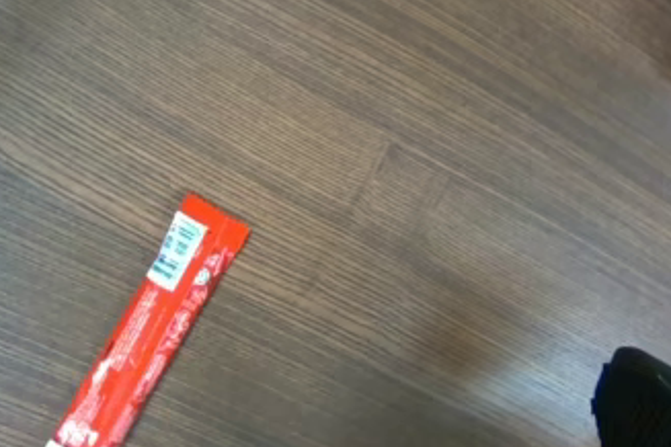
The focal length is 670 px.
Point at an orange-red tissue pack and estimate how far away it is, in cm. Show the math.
Location: (208, 234)
Edges: (106, 349), (157, 379)
Apparent span = sqrt((157 - 106)^2 + (379 - 349)^2) = 59 px
Actual span ≈ 2.7 cm
Distance from the camera = focal length * actual span / apparent span = 670 * 2.7 / 59 = 30.7 cm
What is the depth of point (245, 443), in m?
0.320
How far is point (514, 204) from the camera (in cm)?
35.0
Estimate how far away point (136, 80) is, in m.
0.308
